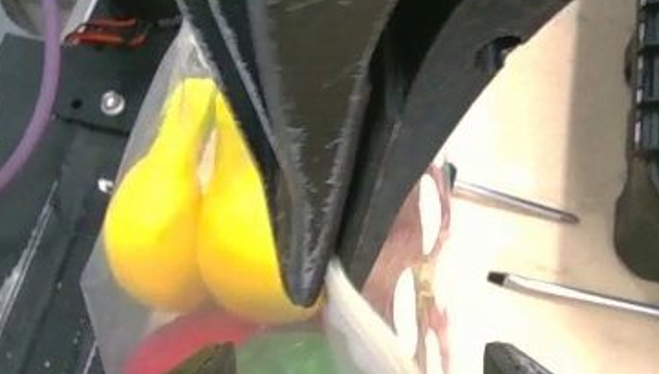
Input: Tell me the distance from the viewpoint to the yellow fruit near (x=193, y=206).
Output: 259 mm.
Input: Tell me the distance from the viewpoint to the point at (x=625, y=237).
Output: 421 mm.
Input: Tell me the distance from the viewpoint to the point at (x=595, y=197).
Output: 456 mm.
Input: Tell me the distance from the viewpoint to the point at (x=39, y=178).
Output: 454 mm.
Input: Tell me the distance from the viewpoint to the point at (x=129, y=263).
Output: 266 mm.
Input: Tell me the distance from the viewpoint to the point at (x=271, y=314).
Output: 256 mm.
